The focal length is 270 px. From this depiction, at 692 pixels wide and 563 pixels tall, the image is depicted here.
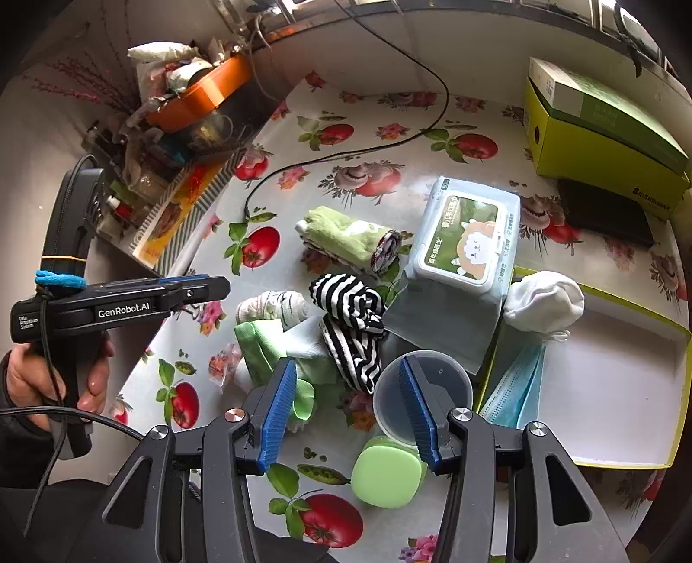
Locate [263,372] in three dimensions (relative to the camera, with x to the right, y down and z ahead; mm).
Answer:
(-72, 69, 220)

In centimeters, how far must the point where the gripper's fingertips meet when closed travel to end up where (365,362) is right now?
7.8

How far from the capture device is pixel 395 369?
0.182m

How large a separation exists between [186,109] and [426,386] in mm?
632

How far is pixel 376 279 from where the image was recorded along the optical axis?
0.930ft

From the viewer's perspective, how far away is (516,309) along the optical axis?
17.1 centimetres

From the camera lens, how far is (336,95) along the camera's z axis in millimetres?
454

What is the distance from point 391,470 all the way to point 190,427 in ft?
0.936

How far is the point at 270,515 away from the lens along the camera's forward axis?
0.210 m

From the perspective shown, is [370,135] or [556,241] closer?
[556,241]

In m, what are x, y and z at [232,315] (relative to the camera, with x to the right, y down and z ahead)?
(-0.152, 0.029, 0.332)

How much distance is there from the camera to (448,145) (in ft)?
1.096

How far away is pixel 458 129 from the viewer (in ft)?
1.124

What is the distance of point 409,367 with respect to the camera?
108 millimetres

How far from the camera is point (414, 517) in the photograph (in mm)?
174

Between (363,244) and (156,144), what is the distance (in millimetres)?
652

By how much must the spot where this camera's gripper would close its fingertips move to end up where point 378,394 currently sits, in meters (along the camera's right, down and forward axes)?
(0.022, 0.035, 0.049)

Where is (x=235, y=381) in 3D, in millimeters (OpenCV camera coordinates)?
(-126, 100, 274)

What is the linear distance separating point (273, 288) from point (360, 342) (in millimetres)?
156

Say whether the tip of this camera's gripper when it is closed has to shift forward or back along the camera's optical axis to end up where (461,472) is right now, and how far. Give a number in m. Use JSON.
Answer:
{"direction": "back", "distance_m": 0.074}

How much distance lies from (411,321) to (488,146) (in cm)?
30.6

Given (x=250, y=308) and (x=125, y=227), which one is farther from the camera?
(x=125, y=227)

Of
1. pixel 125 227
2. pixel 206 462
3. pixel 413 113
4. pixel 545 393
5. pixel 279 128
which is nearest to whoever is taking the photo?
pixel 206 462

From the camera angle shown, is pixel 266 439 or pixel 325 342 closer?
pixel 266 439

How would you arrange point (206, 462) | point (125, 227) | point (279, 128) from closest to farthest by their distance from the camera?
point (206, 462)
point (279, 128)
point (125, 227)

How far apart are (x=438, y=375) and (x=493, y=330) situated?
5.8 cm

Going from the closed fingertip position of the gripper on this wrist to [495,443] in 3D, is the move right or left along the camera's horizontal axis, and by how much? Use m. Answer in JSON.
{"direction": "right", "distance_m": 0.047}
